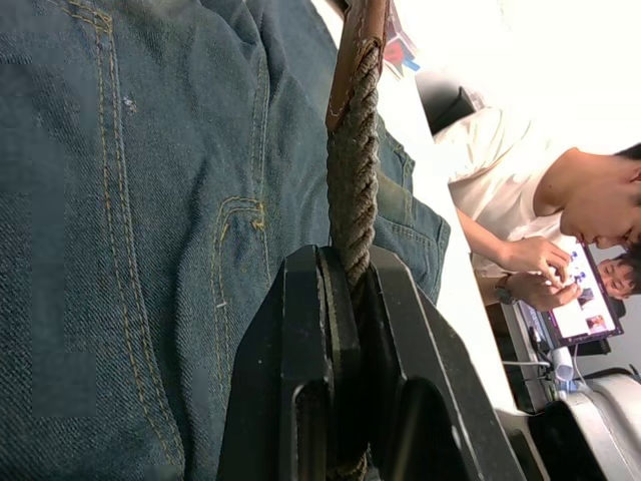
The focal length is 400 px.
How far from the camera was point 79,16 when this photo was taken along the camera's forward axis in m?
0.160

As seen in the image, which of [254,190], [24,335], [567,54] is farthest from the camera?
[567,54]

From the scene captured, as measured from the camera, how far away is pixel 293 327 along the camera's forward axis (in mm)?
62

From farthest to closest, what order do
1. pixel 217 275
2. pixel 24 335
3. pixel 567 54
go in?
pixel 567 54
pixel 217 275
pixel 24 335

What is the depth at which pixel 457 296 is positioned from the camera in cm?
47.6

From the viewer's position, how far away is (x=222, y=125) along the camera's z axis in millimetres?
219

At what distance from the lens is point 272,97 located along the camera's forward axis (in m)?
0.258

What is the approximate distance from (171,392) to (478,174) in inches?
34.11

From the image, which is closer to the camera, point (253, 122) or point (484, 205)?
point (253, 122)

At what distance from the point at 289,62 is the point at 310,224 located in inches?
5.28

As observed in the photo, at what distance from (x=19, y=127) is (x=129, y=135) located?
41 millimetres

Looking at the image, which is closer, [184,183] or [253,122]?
[184,183]

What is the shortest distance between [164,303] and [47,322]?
1.64 inches

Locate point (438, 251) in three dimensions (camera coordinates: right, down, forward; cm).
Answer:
(12.7, 1.1, 41.6)

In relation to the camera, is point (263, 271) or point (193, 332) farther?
point (263, 271)

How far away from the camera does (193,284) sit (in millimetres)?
170

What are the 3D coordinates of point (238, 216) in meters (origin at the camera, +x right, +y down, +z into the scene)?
(-0.041, -0.012, 0.204)

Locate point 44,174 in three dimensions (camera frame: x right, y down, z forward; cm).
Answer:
(-9.6, -2.3, 13.8)

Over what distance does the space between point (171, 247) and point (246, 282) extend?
4.1 cm

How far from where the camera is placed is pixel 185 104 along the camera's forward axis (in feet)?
0.663

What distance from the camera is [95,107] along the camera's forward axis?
0.159 metres

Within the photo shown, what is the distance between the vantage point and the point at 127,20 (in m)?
0.183

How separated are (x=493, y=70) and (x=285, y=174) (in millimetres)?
808
